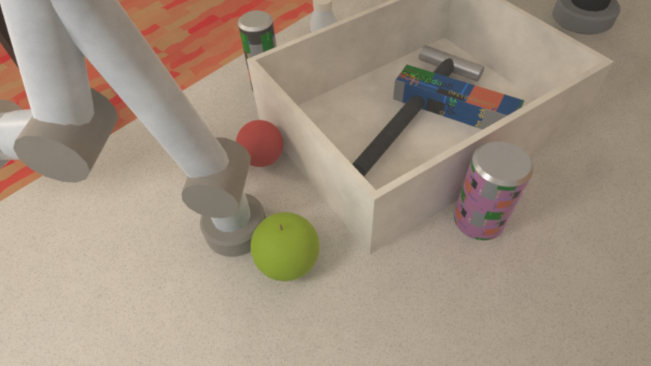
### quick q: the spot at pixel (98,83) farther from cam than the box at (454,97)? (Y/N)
Y.

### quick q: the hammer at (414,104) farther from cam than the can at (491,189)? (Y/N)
Y.

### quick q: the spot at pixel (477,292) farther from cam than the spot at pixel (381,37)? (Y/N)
N.

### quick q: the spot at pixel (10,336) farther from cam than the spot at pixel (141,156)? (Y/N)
N.

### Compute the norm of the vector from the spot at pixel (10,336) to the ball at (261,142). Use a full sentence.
The ball at (261,142) lies at a distance from the spot at pixel (10,336) of about 14.9 in.

